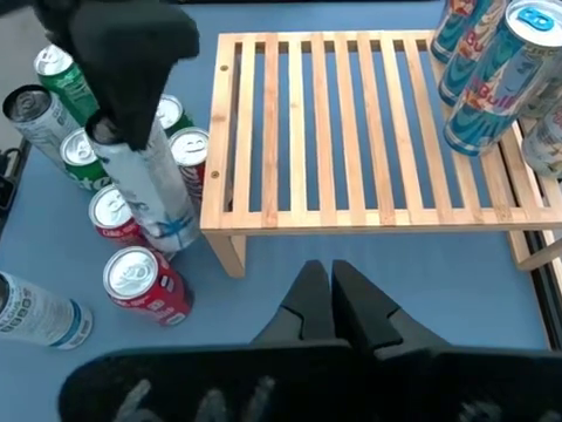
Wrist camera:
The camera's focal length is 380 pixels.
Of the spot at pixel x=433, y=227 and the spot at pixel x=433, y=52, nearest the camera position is the spot at pixel x=433, y=227.
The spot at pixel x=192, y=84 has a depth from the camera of 63.2 cm.
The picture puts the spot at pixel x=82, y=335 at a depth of 44.8 cm.
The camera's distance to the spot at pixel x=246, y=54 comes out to 43.7 cm.
